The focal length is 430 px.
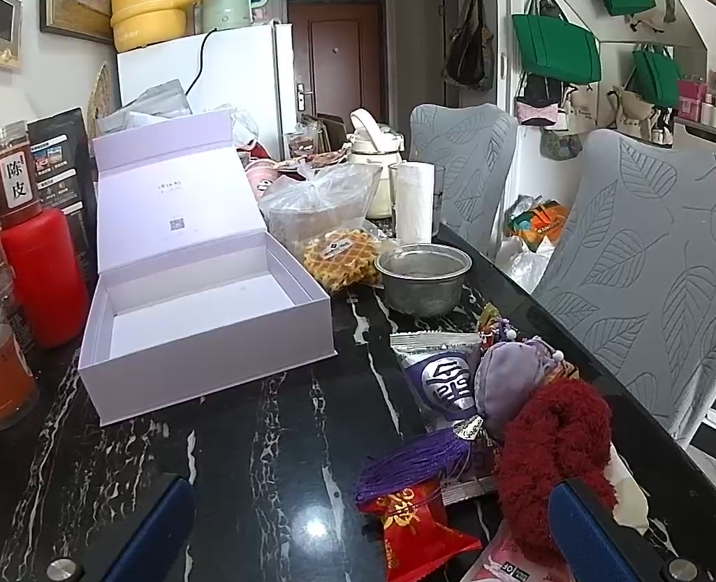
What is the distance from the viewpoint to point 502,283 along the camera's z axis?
1.687 ft

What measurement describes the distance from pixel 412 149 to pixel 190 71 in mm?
656

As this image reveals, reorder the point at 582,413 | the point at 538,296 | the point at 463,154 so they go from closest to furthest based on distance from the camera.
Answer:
1. the point at 582,413
2. the point at 538,296
3. the point at 463,154

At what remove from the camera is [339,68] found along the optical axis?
12.082 ft

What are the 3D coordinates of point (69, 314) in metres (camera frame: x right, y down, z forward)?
(-0.341, 0.016, 0.425)

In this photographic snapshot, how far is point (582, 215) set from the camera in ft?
2.217

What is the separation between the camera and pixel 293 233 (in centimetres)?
52.7

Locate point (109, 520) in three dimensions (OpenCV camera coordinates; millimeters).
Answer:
(-169, 146, 221)

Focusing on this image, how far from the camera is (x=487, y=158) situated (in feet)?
2.507

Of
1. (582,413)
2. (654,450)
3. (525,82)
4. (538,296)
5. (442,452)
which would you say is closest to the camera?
(582,413)

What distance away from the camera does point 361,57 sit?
3.671m

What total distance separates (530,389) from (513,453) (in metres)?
0.046

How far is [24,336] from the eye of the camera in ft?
1.194

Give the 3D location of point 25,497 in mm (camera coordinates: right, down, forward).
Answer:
(-260, 146, 228)

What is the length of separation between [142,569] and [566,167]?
2474 mm

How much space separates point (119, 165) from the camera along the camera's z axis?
22.80 inches

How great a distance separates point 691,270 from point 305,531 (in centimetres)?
57.3

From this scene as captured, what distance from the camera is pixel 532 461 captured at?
7.62 inches

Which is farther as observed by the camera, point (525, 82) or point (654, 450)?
point (525, 82)

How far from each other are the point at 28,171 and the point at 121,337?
23.1cm

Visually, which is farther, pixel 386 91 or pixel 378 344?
pixel 386 91

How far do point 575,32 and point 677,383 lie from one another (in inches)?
75.57
